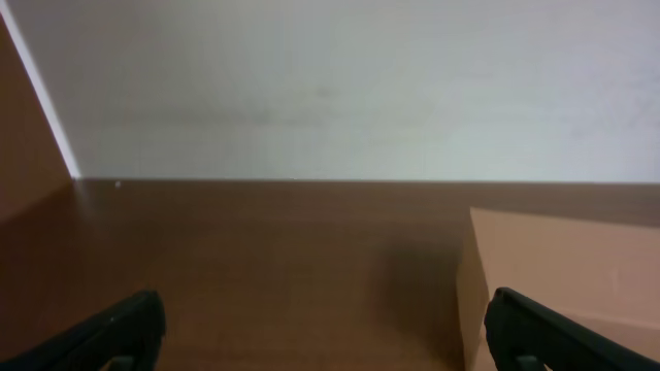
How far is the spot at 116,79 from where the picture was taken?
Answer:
It's 597 mm away.
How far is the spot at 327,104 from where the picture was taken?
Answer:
It's 597 mm away.
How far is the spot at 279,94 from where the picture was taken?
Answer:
It's 593 mm away.
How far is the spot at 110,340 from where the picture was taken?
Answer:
It's 72 mm away.
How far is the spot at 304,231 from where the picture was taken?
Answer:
It's 505 mm away.
